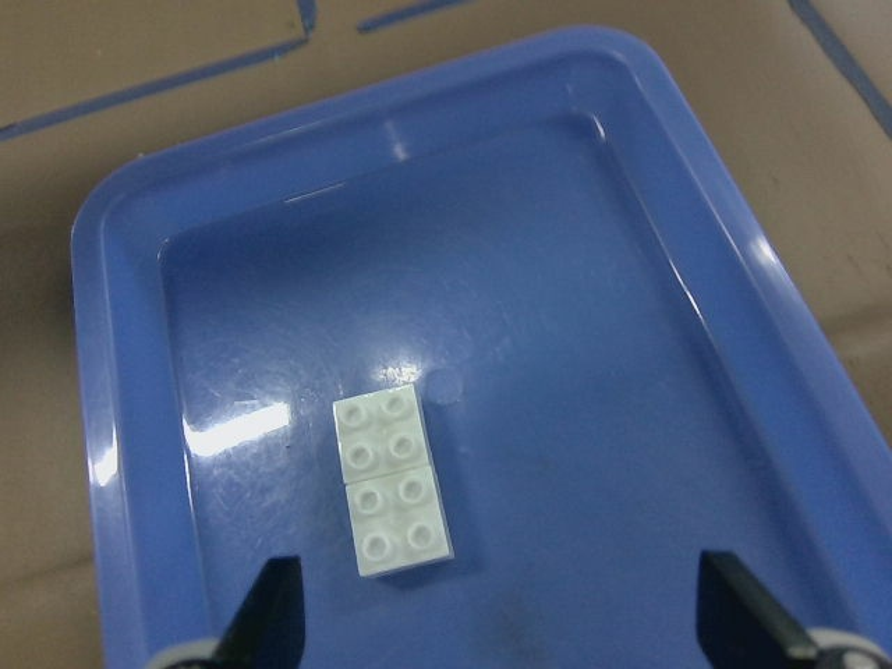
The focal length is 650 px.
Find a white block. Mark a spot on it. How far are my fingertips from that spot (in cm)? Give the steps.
Where the fingertips would meet: at (496, 567), depth ≈ 16.0 cm
White block: at (397, 521), depth ≈ 22.6 cm
Ahead = object depth − fingertip depth = 22.6 − 16.0 = 6.6 cm
Right of the fingertips ≈ -3.0 cm
Down from the fingertips ≈ 0.8 cm
Total distance = √(ahead² + right² + down²) = √(6.6² + (-3.0)² + 0.8²) = 7.3 cm
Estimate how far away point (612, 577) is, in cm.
22.9
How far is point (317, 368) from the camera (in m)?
0.273
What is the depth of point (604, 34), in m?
0.286
